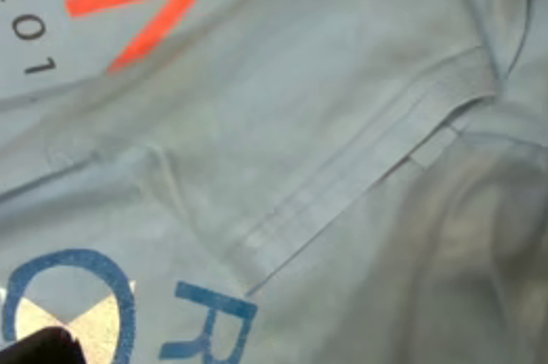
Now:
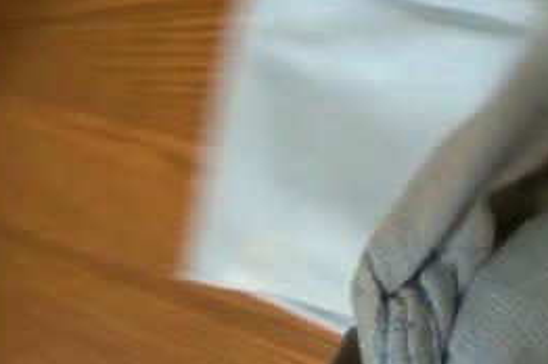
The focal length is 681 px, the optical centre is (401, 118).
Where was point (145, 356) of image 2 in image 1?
out of view
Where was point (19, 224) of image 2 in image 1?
out of view
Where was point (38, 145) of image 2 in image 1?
out of view
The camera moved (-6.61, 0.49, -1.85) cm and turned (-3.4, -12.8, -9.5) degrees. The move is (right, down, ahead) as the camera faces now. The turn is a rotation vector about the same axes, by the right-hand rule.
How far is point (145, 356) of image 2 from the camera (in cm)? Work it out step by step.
Same point in image 1: out of view, so can't triangulate
Estimated depth ≈ 35.2 cm
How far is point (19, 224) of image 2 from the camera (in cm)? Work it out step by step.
Same point in image 1: out of view, so can't triangulate
Estimated depth ≈ 39.5 cm
